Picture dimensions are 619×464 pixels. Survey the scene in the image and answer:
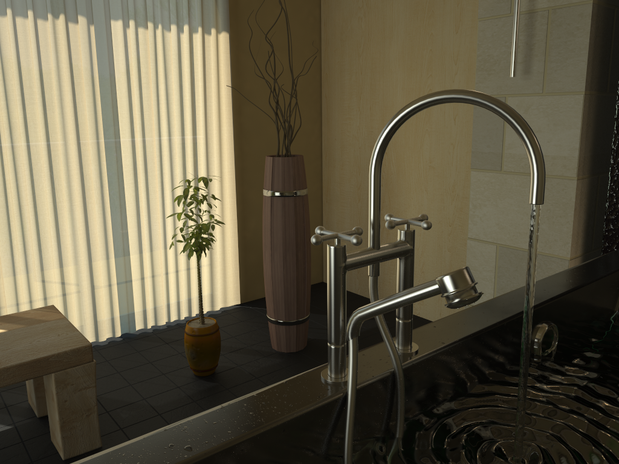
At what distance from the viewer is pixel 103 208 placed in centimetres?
272

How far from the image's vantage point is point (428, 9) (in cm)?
278

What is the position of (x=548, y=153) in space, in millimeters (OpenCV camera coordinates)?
(918, -272, 2058)

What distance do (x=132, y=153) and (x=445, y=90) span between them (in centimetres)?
229

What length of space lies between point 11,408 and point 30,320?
1.41ft

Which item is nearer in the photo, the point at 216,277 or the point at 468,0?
the point at 468,0

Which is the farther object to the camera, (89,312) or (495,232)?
(89,312)

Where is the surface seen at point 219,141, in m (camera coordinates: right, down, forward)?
(-0.52, -0.48, 3.08)

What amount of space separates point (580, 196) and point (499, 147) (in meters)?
0.37

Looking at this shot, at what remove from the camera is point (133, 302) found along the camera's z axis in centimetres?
288

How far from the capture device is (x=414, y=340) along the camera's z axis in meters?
1.02

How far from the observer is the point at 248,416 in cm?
77

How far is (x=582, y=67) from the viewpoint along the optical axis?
1.92 metres

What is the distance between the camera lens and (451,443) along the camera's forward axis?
90 cm

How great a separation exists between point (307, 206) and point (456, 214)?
2.67ft

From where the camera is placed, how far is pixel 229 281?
3259 mm

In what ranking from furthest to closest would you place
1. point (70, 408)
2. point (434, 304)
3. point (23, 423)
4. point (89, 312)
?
point (434, 304) → point (89, 312) → point (23, 423) → point (70, 408)

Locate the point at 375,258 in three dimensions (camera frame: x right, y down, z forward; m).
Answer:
(0.11, 0.06, 0.88)

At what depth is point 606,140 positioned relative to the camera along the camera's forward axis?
82.5 inches

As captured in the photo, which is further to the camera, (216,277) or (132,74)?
(216,277)

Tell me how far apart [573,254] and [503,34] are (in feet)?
2.97

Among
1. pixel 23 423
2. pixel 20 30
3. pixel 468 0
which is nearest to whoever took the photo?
pixel 23 423

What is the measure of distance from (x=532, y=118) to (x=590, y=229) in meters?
0.50
